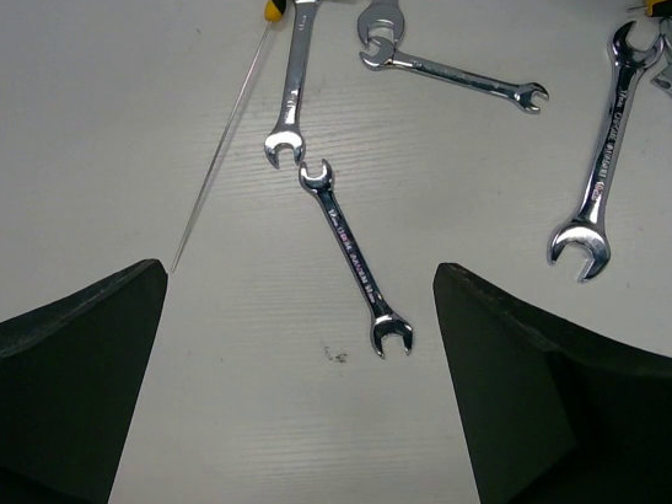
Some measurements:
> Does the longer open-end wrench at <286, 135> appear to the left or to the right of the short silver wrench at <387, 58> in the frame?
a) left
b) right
a
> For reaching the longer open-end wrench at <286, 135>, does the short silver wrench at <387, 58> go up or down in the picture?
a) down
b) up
a
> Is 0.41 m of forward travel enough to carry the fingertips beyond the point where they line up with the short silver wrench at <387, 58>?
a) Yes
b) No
a
